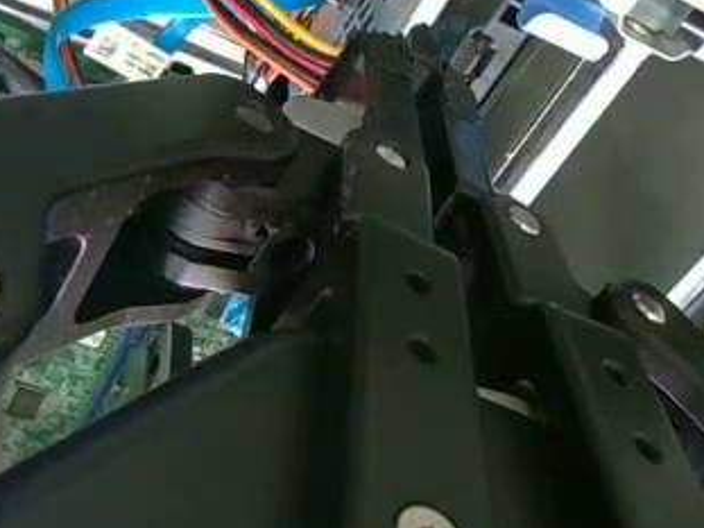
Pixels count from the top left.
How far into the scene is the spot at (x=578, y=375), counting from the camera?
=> 0.091 m
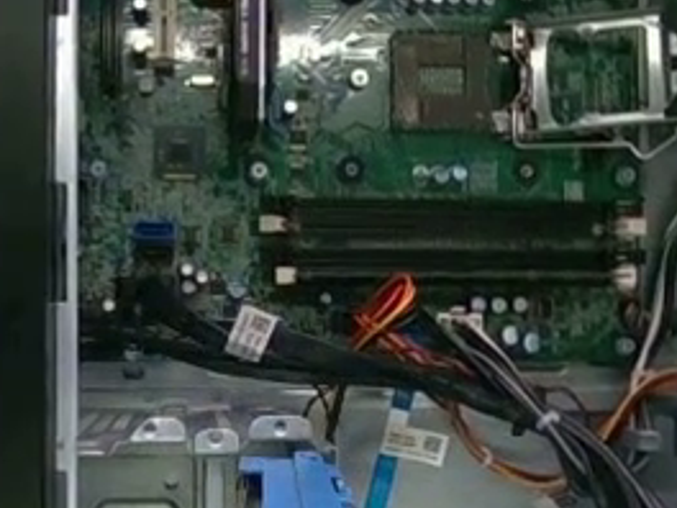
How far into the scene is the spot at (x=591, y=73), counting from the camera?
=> 0.449 m
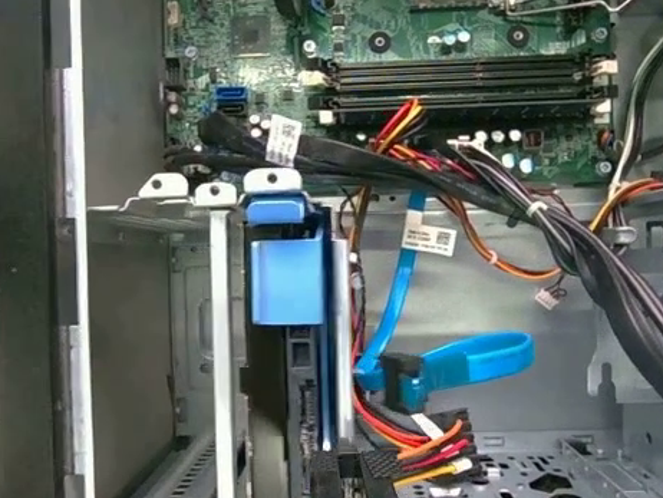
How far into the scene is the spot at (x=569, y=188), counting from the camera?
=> 0.313 m
